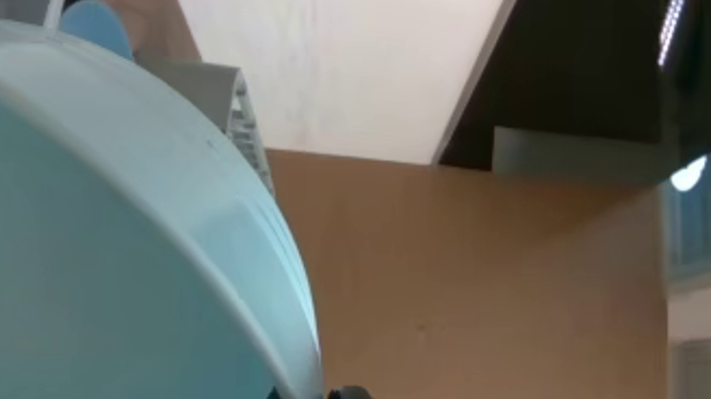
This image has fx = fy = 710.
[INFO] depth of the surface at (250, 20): 811 mm
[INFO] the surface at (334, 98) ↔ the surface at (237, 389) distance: 907 mm
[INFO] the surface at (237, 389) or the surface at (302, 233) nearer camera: The surface at (237, 389)
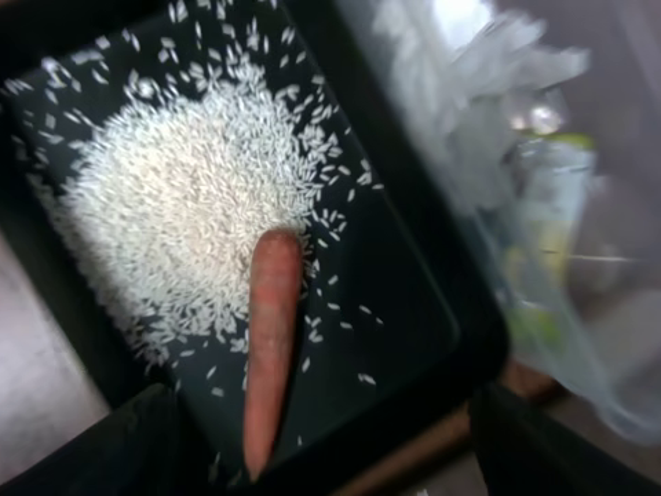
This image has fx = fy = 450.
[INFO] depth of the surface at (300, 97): 254 mm
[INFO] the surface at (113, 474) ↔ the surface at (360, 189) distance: 208 mm
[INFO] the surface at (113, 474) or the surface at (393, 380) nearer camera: The surface at (113, 474)
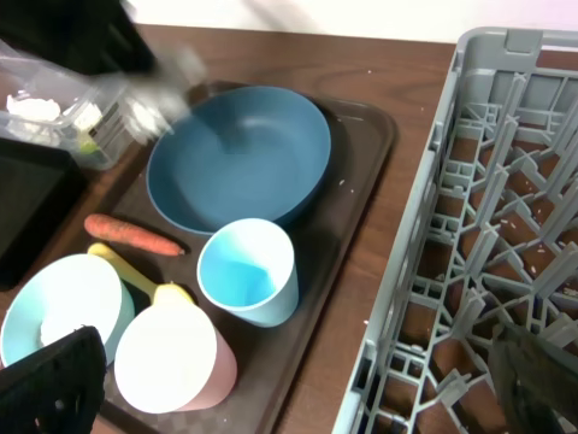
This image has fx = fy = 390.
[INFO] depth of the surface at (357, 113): 472 mm
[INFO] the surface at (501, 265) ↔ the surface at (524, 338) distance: 288 mm
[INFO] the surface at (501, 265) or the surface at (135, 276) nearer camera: The surface at (501, 265)
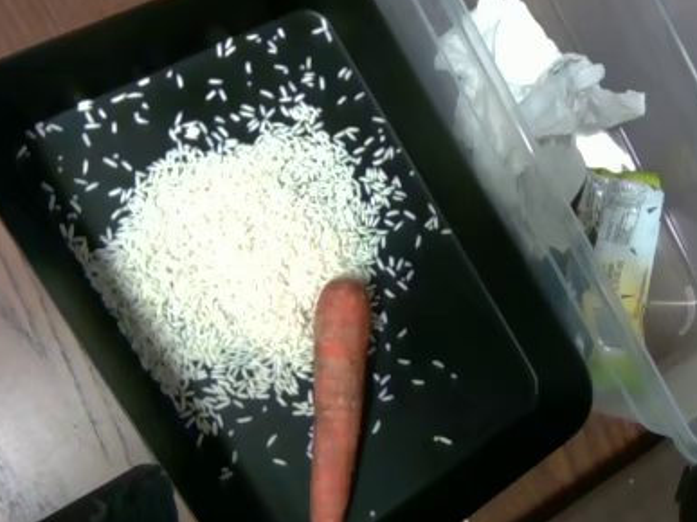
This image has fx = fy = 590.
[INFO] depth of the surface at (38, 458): 279 mm
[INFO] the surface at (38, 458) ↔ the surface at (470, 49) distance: 260 mm
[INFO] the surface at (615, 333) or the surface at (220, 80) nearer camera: The surface at (615, 333)
